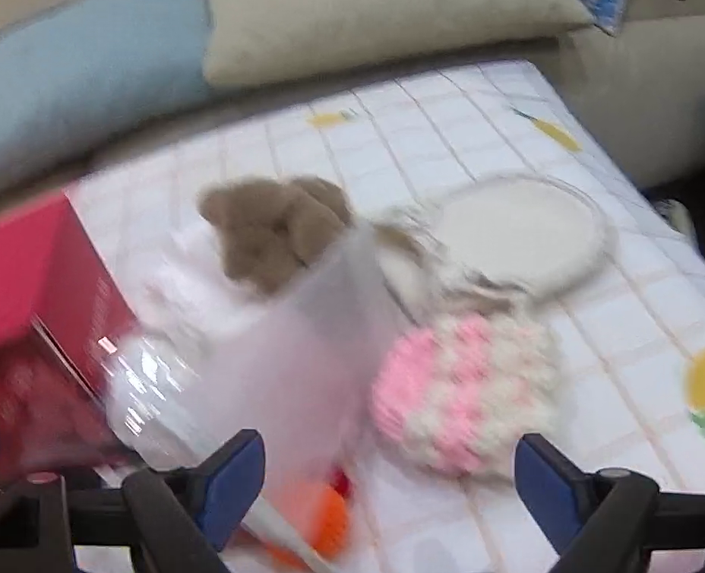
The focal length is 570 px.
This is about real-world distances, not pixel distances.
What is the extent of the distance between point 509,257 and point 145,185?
0.359 meters

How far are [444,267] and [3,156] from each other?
54.9cm

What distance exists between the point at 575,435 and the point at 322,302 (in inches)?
5.69

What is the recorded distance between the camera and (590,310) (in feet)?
1.058

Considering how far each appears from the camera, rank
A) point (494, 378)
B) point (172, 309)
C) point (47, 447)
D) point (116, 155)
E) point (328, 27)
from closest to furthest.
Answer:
1. point (494, 378)
2. point (47, 447)
3. point (172, 309)
4. point (328, 27)
5. point (116, 155)

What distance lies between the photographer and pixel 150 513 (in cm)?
7.8

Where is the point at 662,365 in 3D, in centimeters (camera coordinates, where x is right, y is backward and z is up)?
(17.4, -28.4, -4.4)

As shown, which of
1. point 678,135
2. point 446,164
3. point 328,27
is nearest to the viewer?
point 446,164

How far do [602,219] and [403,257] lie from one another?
13.8 centimetres

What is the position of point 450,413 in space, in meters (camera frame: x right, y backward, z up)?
(0.045, -0.256, -0.059)

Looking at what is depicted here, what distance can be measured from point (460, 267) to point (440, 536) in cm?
15.7

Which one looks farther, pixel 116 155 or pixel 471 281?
pixel 116 155

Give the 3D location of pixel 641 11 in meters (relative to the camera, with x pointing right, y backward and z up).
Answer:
(0.401, -0.664, 0.398)

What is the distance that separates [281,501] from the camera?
0.728 ft

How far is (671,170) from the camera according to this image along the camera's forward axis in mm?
768

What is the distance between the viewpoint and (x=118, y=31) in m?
0.630

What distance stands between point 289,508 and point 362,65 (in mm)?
516

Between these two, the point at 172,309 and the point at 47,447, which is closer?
the point at 47,447

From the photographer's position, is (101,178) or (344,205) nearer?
(344,205)

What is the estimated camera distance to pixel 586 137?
0.514 m

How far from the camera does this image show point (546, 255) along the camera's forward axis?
0.346 metres

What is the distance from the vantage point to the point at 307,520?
0.750 feet

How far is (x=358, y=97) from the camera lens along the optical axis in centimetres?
57.4
